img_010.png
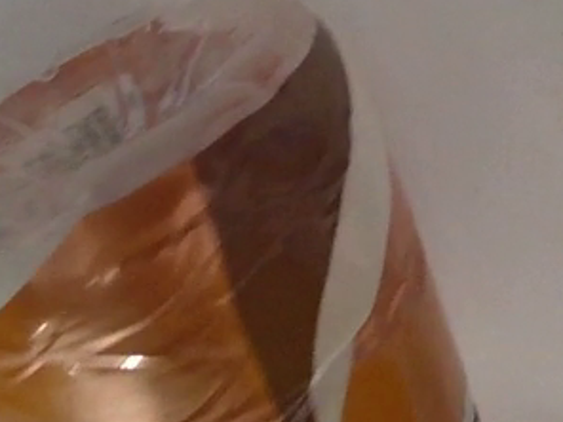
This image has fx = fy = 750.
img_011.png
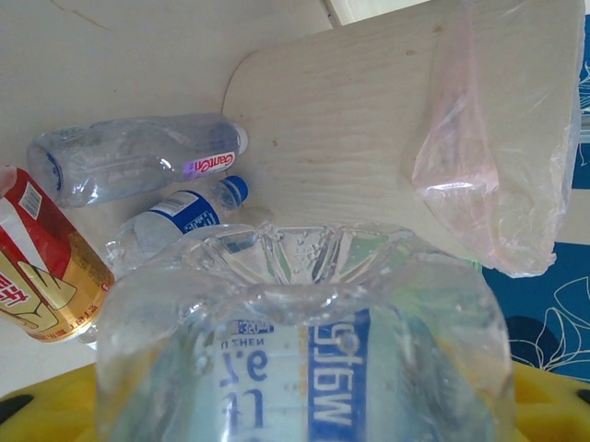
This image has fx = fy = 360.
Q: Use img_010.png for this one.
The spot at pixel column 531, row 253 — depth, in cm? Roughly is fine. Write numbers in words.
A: Sixteen centimetres
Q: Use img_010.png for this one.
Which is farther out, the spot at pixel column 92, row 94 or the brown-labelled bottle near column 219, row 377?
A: The spot at pixel column 92, row 94
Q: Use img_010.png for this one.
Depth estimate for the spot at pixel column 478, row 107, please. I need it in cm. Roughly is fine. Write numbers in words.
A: Fourteen centimetres
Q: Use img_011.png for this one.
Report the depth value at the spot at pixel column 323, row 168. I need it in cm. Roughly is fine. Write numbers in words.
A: Thirty-two centimetres
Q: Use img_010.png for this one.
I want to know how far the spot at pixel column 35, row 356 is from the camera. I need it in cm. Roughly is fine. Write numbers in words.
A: Eight centimetres
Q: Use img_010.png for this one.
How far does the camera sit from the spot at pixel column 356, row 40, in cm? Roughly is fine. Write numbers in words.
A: Thirteen centimetres
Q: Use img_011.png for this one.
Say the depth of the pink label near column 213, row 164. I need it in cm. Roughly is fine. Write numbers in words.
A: Thirty-one centimetres
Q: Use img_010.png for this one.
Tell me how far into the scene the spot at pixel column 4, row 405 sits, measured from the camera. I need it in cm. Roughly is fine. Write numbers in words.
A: Eight centimetres
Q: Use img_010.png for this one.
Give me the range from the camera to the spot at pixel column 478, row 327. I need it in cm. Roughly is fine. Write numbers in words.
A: Sixteen centimetres
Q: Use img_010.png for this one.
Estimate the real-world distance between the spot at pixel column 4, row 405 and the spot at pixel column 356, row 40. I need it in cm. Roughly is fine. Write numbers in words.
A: Nine centimetres
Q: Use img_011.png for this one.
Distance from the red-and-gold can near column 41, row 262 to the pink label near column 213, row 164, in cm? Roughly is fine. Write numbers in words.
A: Fifteen centimetres
